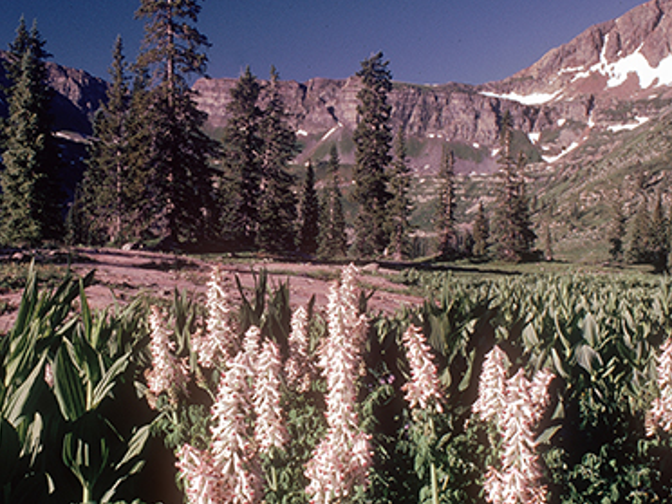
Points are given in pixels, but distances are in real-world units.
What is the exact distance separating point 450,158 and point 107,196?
43642 millimetres

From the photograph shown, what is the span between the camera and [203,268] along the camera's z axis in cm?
1686

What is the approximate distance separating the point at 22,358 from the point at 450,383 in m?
1.84

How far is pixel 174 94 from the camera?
30.8 meters

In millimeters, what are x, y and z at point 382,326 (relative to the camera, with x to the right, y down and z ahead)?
(243, 414, 3349)

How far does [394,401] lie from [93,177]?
191ft

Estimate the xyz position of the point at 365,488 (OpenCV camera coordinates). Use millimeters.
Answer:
(90, 776, 1958)

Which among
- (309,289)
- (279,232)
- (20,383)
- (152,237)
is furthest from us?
(279,232)

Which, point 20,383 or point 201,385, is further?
point 201,385

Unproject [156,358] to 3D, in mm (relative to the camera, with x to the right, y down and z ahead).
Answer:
(-800, 471, 2553)

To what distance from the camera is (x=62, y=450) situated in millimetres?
2084

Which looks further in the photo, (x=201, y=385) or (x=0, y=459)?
(x=201, y=385)

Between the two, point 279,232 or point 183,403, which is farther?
point 279,232

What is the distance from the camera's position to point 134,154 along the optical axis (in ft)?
102

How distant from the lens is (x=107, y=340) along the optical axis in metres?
3.18

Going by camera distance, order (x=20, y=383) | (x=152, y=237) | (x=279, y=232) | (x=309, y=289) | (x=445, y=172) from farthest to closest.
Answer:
(x=445, y=172)
(x=279, y=232)
(x=152, y=237)
(x=309, y=289)
(x=20, y=383)

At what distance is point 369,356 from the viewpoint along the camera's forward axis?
2.78 meters

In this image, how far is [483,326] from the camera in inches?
135

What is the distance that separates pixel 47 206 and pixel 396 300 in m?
26.8

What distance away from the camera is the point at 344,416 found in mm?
1981

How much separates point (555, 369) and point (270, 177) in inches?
2069

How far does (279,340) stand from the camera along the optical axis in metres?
2.78

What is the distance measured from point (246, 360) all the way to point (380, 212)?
51.3 metres
